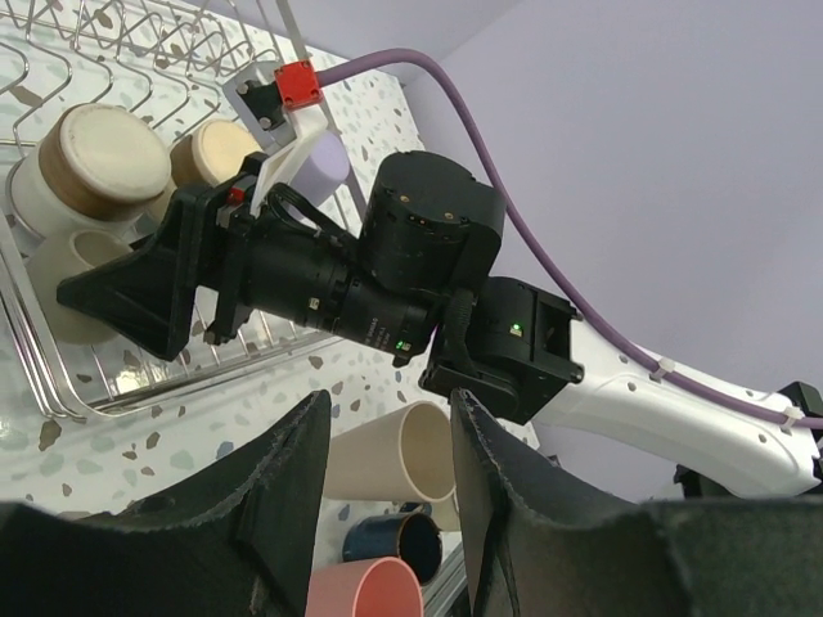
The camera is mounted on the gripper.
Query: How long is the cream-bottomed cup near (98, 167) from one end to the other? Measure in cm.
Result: 10.0
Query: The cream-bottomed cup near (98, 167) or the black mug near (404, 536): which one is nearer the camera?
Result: cream-bottomed cup
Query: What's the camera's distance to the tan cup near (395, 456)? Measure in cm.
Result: 41.1
